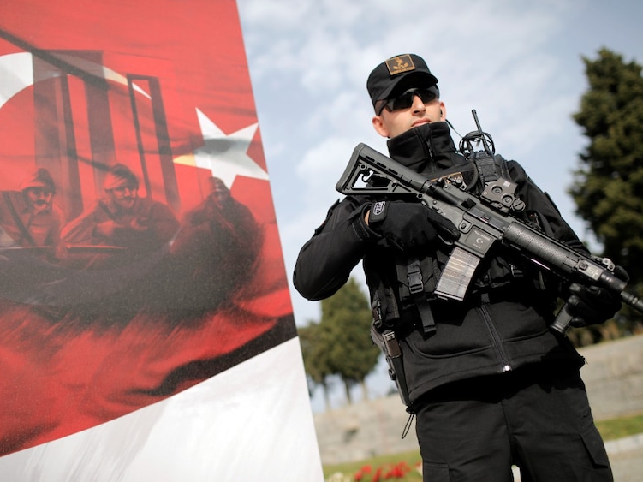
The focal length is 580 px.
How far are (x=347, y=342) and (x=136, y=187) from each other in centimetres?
2518

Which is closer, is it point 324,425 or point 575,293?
point 575,293

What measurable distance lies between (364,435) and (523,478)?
42.3 feet

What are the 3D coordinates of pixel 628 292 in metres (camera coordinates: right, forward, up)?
(1.00, 1.90, -0.17)

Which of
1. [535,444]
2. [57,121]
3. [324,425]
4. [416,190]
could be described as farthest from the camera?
[324,425]

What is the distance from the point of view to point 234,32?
3.36 m

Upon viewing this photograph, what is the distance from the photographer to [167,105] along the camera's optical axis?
3130mm

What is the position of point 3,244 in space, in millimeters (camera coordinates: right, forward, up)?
(-1456, 2647, -16)

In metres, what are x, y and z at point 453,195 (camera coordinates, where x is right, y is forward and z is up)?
(0.51, 2.23, 0.17)

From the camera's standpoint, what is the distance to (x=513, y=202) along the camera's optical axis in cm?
213

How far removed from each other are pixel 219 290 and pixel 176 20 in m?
1.54

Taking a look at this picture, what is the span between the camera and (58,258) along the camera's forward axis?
274 cm

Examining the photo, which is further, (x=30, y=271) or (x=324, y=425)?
(x=324, y=425)

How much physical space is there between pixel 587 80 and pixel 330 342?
1575cm

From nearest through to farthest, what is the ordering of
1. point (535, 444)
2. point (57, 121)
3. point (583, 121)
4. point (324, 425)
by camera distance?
point (535, 444), point (57, 121), point (324, 425), point (583, 121)

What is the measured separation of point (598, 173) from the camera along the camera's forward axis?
789 inches

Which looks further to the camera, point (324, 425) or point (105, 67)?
point (324, 425)

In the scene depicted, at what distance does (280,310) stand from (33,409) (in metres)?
1.24

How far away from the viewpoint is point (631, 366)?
30.7 ft

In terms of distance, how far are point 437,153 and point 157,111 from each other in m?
1.58

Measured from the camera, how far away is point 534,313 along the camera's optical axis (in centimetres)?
202

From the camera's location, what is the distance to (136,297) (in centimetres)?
282

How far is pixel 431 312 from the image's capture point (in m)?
2.03
